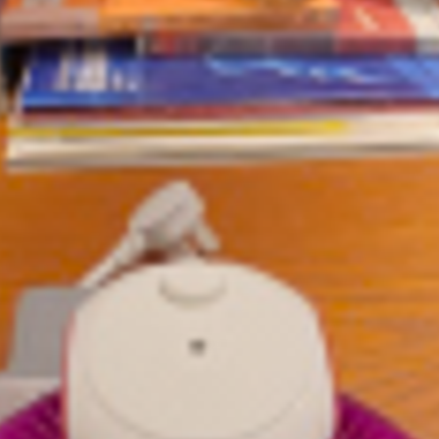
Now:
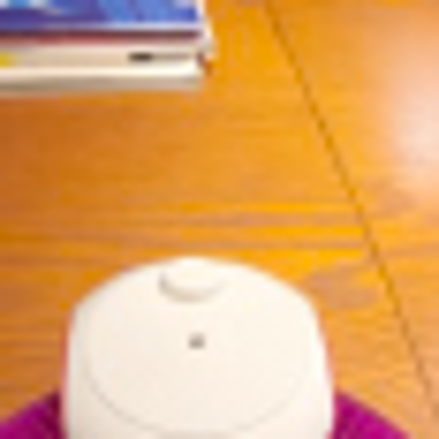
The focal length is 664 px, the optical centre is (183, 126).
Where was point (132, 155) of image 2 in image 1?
out of view
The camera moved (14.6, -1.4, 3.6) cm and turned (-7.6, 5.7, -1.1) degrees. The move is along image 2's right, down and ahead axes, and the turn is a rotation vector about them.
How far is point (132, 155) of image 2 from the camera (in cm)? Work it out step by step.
Same point in image 1: out of view, so can't triangulate
Depth ≈ 31.4 cm
